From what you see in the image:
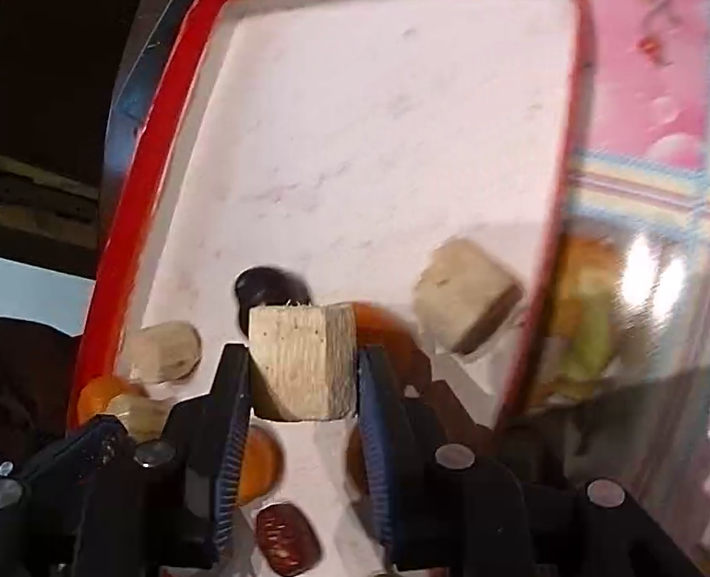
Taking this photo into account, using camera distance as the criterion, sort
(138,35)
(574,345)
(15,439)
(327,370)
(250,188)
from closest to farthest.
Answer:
(327,370)
(574,345)
(250,188)
(15,439)
(138,35)

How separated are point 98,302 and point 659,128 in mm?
262

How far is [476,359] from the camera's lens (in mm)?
161

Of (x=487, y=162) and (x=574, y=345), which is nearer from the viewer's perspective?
(x=574, y=345)

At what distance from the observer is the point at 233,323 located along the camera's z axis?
0.218m

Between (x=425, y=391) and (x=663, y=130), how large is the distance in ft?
0.389

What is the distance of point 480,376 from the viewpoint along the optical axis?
0.159m

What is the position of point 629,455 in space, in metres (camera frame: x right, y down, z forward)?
(0.083, 0.052, 0.131)

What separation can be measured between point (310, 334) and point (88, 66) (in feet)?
3.915

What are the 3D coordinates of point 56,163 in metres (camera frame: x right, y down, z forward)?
(-0.718, -0.290, 1.036)

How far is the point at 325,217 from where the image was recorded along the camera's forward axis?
0.200 meters

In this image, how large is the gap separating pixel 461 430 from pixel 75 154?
1.211 metres

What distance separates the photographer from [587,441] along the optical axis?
0.139 m

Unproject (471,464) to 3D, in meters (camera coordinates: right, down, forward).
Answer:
(0.020, 0.030, 0.081)

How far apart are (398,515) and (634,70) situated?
0.518ft

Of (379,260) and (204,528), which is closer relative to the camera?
(204,528)

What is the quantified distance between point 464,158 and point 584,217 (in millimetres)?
48

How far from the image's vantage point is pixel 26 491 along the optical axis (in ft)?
0.211

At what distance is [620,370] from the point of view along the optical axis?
137 millimetres

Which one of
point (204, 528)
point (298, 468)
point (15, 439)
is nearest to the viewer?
point (204, 528)

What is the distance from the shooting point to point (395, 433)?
0.090m

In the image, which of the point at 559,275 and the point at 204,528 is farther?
the point at 559,275

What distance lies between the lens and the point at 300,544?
169 mm
